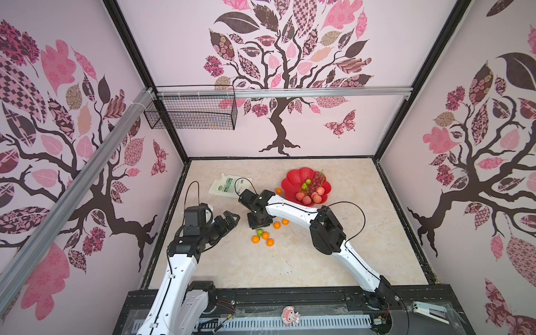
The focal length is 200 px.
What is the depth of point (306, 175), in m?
1.122
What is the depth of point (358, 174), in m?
1.162
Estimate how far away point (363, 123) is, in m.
1.120
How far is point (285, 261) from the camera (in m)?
0.855
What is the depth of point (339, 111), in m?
1.061
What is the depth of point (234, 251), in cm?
88.8
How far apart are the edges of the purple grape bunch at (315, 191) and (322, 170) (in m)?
0.127
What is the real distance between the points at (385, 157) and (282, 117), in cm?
67.7
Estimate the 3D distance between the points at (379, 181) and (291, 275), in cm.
70.4
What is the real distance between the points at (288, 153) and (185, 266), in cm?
89.2
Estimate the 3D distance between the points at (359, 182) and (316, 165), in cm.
25.9
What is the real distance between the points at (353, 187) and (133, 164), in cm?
103.9
